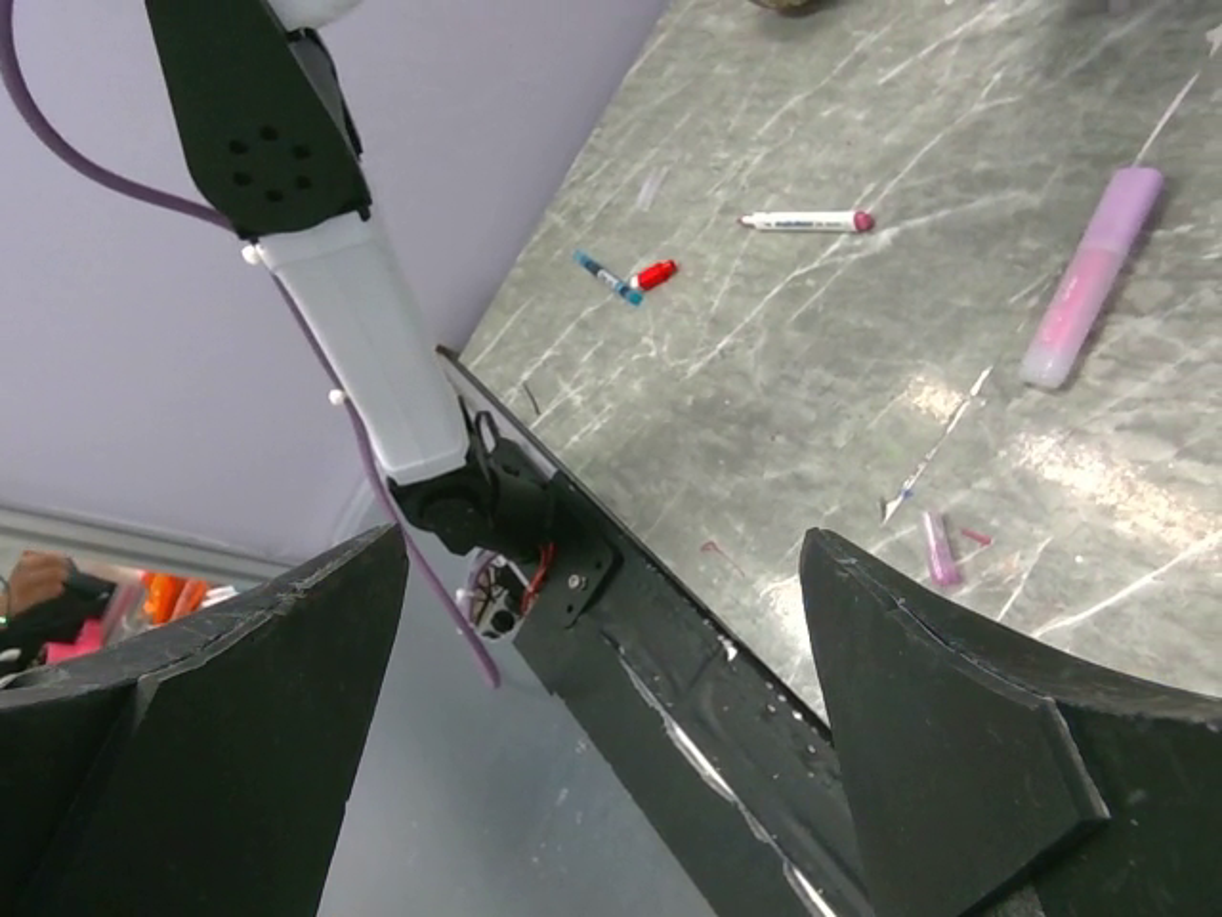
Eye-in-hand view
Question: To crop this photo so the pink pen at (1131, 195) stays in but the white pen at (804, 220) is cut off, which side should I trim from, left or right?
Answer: left

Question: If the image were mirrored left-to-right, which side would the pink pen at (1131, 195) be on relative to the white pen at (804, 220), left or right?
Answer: left

